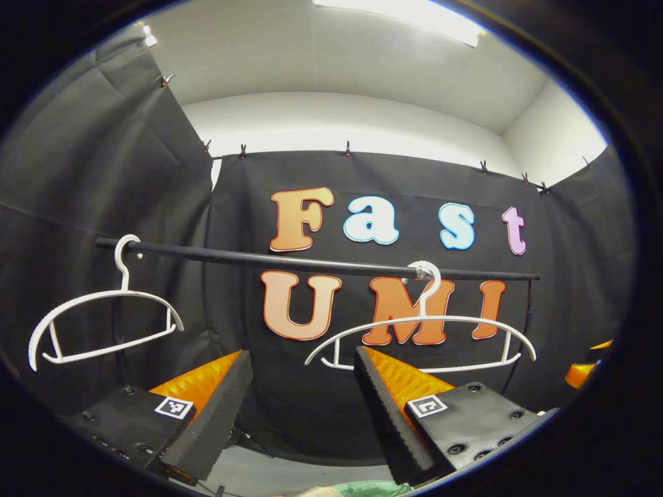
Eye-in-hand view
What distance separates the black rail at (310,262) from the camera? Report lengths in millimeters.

I'd say 277 mm.

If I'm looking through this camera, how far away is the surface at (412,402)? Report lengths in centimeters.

Approximately 7.2 cm.

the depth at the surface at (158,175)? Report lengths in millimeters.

Approximately 577 mm.

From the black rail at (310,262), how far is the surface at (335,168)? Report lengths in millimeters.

It comes to 951 mm.

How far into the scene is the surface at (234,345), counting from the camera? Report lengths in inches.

The depth is 31.6 in.

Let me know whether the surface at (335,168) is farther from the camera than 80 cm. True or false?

true

